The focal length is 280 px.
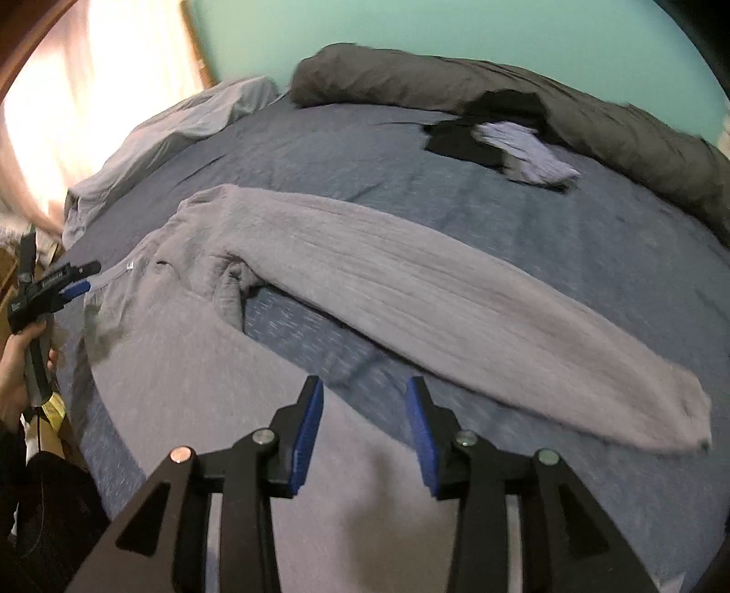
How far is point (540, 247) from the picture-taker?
0.331 meters

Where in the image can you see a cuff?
[685, 424]

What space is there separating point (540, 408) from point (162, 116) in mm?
1770

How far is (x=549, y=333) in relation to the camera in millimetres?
240

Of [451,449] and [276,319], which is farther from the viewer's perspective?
[276,319]

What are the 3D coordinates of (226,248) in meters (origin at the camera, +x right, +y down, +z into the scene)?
(-0.177, -0.083, 0.324)

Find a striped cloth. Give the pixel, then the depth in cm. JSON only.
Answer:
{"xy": [516, 146], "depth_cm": 47.7}

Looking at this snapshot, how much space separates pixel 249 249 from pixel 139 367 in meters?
0.211

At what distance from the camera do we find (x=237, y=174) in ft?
1.806

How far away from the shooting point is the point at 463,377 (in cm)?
23.8

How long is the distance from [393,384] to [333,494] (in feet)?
0.377

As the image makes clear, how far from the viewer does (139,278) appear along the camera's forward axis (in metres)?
0.353

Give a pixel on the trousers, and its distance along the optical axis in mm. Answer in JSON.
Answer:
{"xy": [411, 292], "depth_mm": 281}

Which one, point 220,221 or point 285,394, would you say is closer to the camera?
point 285,394

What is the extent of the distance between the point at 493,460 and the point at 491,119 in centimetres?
80.0

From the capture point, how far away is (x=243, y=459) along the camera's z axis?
0.069m

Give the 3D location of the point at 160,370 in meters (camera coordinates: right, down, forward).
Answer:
(-0.241, 0.068, 0.263)

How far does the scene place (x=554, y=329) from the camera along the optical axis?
241 mm

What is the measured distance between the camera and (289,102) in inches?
36.97

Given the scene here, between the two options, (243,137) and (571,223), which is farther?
(243,137)
